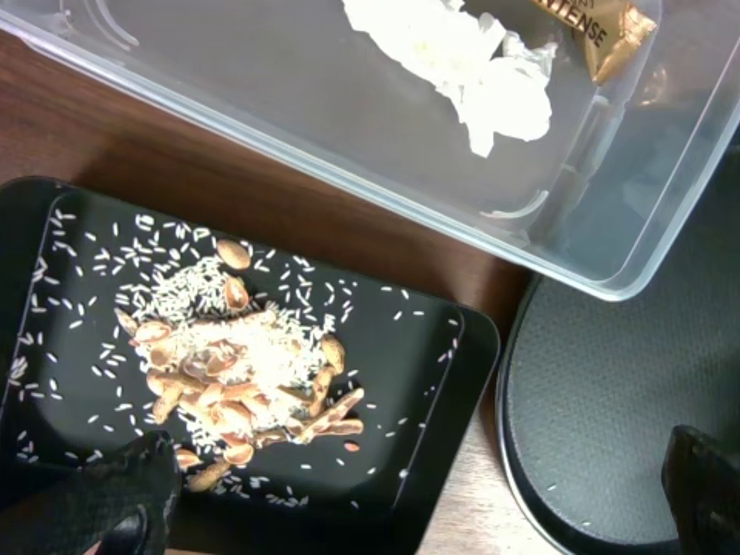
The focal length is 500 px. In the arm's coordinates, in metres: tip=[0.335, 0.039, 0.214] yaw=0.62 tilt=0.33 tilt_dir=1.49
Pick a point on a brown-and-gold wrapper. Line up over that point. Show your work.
Brown-and-gold wrapper: at (611, 23)
Where the gripper would land: (345, 257)
Error right in the picture ≈ 0.148 m
Error up in the picture ≈ 0.137 m
Picture right, in the arm's axes = (cos(yaw), sin(yaw)) = (cos(0.62), sin(0.62)) = (0.814, 0.581)
Picture up, in the arm's axes = (-sin(yaw), cos(yaw)) = (-0.581, 0.814)
Move = error right × picture right + error up × picture up = 0.148 × (0.814, 0.581) + 0.137 × (-0.581, 0.814) = (0.041, 0.198) m
Target = tip + move = (0.335, 0.039) + (0.041, 0.198) = (0.376, 0.237) m
Distance to move = √(0.041² + 0.198²) = 0.202 m
Lined up before the move (within 0.02 m)? 0.202 ≥ 0.02, so no
